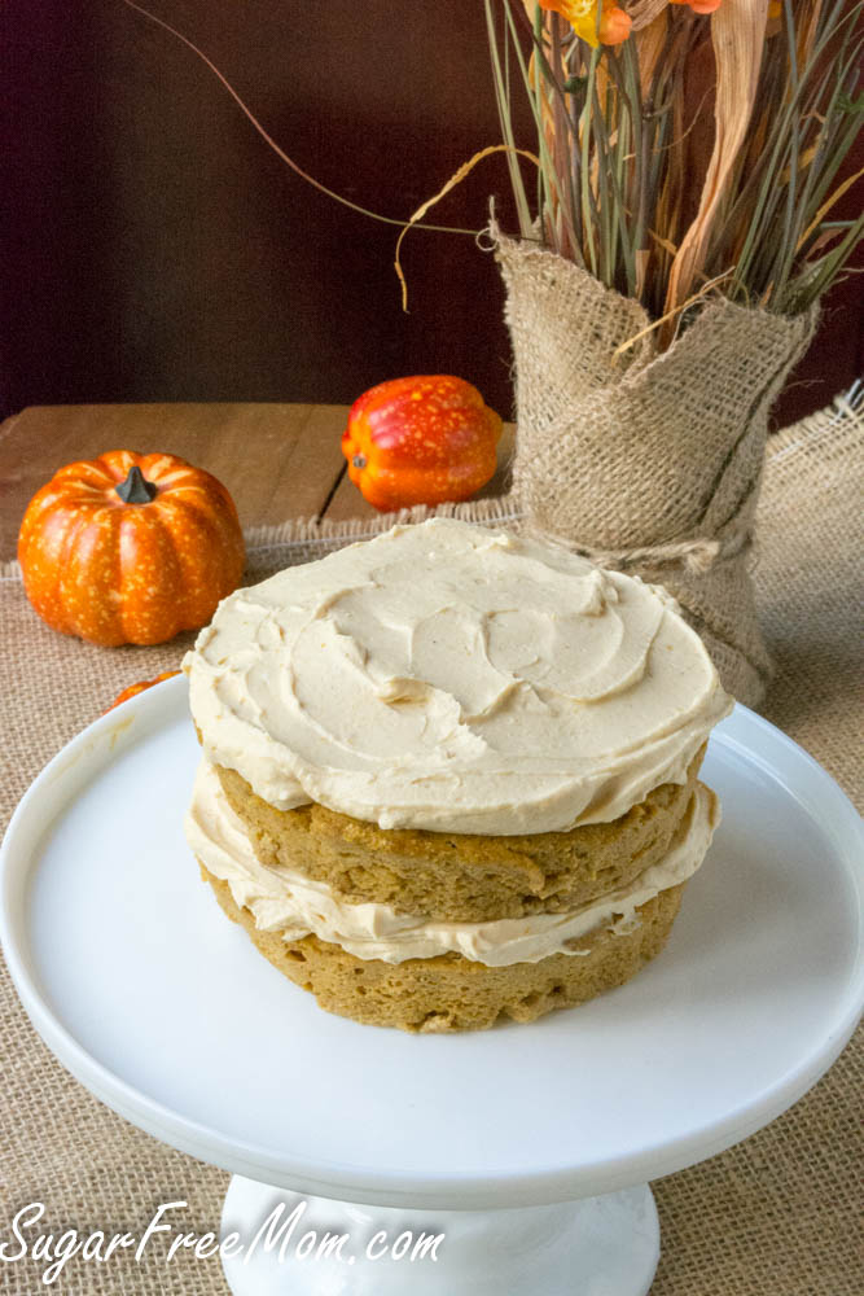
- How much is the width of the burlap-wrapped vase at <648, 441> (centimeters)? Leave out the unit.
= 12.0
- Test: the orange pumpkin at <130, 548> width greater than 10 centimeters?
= no
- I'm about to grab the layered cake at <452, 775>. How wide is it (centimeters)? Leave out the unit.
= 13.7
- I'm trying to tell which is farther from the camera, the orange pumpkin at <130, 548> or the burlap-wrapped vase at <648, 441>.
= orange pumpkin
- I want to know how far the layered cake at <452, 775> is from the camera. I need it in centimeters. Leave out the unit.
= 51.2
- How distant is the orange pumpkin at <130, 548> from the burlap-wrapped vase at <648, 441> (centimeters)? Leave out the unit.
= 22.9
